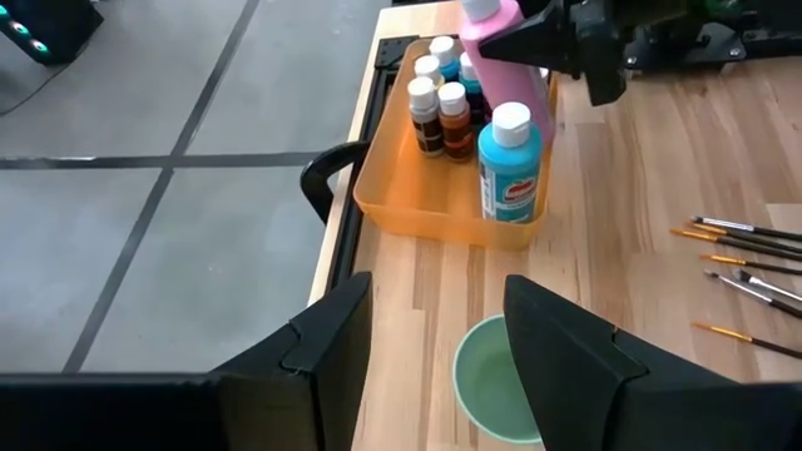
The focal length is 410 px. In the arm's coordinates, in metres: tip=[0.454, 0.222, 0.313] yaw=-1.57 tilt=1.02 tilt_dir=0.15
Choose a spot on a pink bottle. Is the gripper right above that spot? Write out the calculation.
Pink bottle: pixel (514, 82)
Spot straight below the gripper: (492, 432)
Gap right in the image ≈ 0.057 m
Gap up in the image ≈ 0.252 m
Image right, in the arm's axes = (cos(yaw), sin(yaw)) = (cos(-1.57), sin(-1.57)) = (0.001, -1.000)
Image up, in the arm's axes = (-sin(yaw), cos(yaw)) = (1.000, 0.001)
Move = gap right * image right + gap up * image up = 0.057 * (0.001, -1.000) + 0.252 * (1.000, 0.001) = (0.252, -0.057) m
Target = tip + move = (0.454, 0.222) + (0.252, -0.057) = (0.706, 0.165) m
Distance to move = sqrt(0.252^2 + (-0.057)^2) = 0.258 m
Lined up (within 0.02 m)? 0.258 >= 0.02, so no
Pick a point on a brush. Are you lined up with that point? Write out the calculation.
Brush: pixel (778, 305)
Spot straight below the gripper: (492, 432)
Gap right in the image ≈ 0.248 m
Gap up in the image ≈ 0.104 m
Image right, in the arm's axes = (cos(yaw), sin(yaw)) = (cos(-1.57), sin(-1.57)) = (0.001, -1.000)
Image up, in the arm's axes = (-sin(yaw), cos(yaw)) = (1.000, 0.001)
Move = gap right * image right + gap up * image up = 0.248 * (0.001, -1.000) + 0.104 * (1.000, 0.001) = (0.104, -0.248) m
Target = tip + move = (0.454, 0.222) + (0.104, -0.248) = (0.558, -0.026) m
Distance to move = sqrt(0.104^2 + (-0.248)^2) = 0.269 m
Lined up (within 0.02 m)? 0.269 >= 0.02, so no
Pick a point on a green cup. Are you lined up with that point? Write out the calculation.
Green cup: pixel (489, 387)
Spot straight below the gripper: (492, 432)
Gap right in the image ≈ -0.003 m
Gap up in the image ≈ 0.052 m
Image right, in the arm's axes = (cos(yaw), sin(yaw)) = (cos(-1.57), sin(-1.57)) = (0.001, -1.000)
Image up, in the arm's axes = (-sin(yaw), cos(yaw)) = (1.000, 0.001)
Move = gap right * image right + gap up * image up = -0.003 * (0.001, -1.000) + 0.052 * (1.000, 0.001) = (0.052, 0.003) m
Target = tip + move = (0.454, 0.222) + (0.052, 0.003) = (0.506, 0.225) m
Distance to move = sqrt(0.052^2 + 0.003^2) = 0.052 m
Lined up (within 0.02 m)? 0.052 >= 0.02, so no
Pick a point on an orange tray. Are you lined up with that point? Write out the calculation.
Orange tray: pixel (416, 192)
Spot straight below the gripper: (492, 432)
Gap right in the image ≈ -0.059 m
Gap up in the image ≈ 0.277 m
Image right, in the arm's axes = (cos(yaw), sin(yaw)) = (cos(-1.57), sin(-1.57)) = (0.001, -1.000)
Image up, in the arm's axes = (-sin(yaw), cos(yaw)) = (1.000, 0.001)
Move = gap right * image right + gap up * image up = -0.059 * (0.001, -1.000) + 0.277 * (1.000, 0.001) = (0.277, 0.059) m
Target = tip + move = (0.454, 0.222) + (0.277, 0.059) = (0.731, 0.281) m
Distance to move = sqrt(0.277^2 + 0.059^2) = 0.283 m
Lined up (within 0.02 m)? 0.283 >= 0.02, so no
